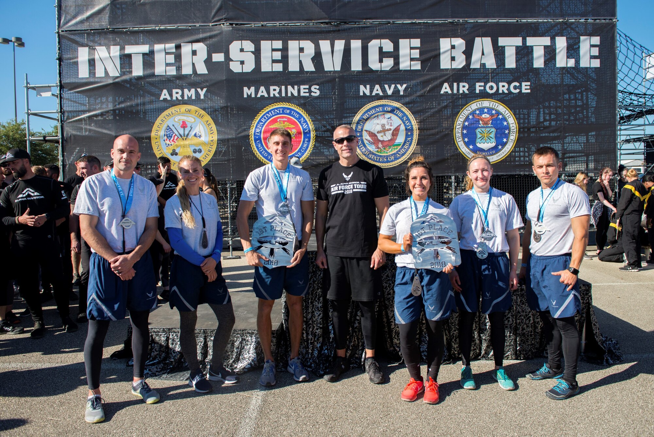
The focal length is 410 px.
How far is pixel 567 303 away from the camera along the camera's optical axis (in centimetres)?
261

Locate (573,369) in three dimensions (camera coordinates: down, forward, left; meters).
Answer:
(0.96, 2.60, -1.57)

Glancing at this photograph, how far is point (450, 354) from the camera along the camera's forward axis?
123 inches

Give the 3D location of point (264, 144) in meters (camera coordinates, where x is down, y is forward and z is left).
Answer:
(-1.25, 6.90, 1.05)

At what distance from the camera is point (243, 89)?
6.85 meters

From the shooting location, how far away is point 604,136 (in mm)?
6832

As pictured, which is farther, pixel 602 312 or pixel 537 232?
pixel 602 312

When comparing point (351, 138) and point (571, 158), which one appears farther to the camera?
point (571, 158)

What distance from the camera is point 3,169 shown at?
400 centimetres

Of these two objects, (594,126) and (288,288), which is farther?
(594,126)

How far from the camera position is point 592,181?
8672 mm

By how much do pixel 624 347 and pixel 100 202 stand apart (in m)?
4.02

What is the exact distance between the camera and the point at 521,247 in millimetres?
7145

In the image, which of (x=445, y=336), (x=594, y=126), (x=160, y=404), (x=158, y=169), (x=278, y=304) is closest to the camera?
(x=160, y=404)

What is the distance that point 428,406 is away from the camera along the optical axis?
2498 mm

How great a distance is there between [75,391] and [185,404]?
2.70 feet

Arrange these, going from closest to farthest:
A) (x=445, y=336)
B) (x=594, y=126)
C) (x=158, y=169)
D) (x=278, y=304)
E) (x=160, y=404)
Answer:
(x=160, y=404)
(x=445, y=336)
(x=278, y=304)
(x=158, y=169)
(x=594, y=126)

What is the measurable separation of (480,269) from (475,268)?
4cm

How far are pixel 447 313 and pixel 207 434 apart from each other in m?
1.57

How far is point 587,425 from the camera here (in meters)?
2.26

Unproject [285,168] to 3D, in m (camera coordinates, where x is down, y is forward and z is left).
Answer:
(-0.36, 2.91, 0.29)

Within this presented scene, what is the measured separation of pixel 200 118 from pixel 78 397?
16.8 ft

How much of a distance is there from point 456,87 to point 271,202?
5.20m
